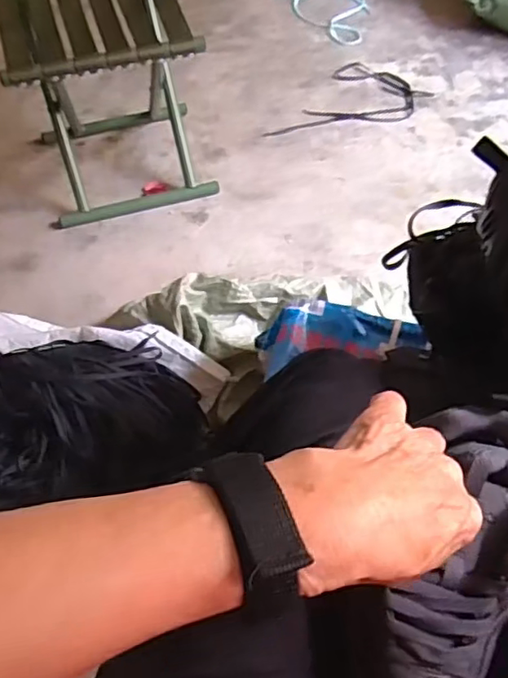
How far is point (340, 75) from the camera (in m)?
1.27
